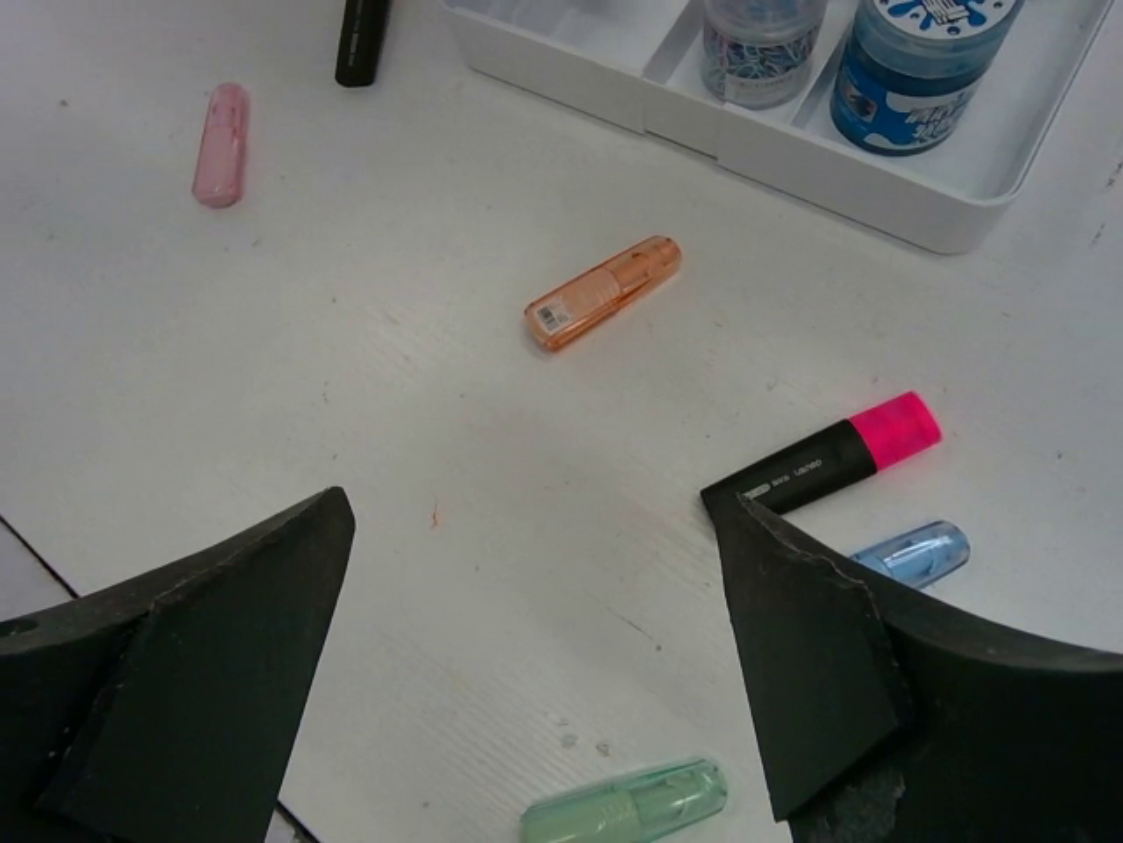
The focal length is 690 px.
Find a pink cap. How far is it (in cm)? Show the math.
Location: (895, 429)
Edge pixels: (866, 444), (928, 413)
Apparent span = √((928 − 866)² + (444 − 413)²) = 69 px
Physical span ≈ 3.1 cm
Depth = focal length × physical span / apparent span = 690 × 3.1 / 69 = 31.0 cm
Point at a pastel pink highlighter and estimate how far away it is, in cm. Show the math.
Location: (220, 171)
Edge pixels: (200, 143), (246, 147)
Apparent span = √((246 − 200)² + (147 − 143)²) = 46 px
Physical span ≈ 2.7 cm
Depth = focal length × physical span / apparent span = 690 × 2.7 / 46 = 40.5 cm
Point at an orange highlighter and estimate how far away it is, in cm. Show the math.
Location: (586, 299)
Edge pixels: (534, 333), (674, 243)
Apparent span = √((674 − 534)² + (333 − 243)²) = 166 px
Physical span ≈ 8.4 cm
Depth = focal length × physical span / apparent span = 690 × 8.4 / 166 = 34.9 cm
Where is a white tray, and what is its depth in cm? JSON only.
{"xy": [660, 97], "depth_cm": 34.4}
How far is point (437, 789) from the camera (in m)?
0.296
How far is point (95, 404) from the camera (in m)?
0.381
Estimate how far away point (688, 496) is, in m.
0.316
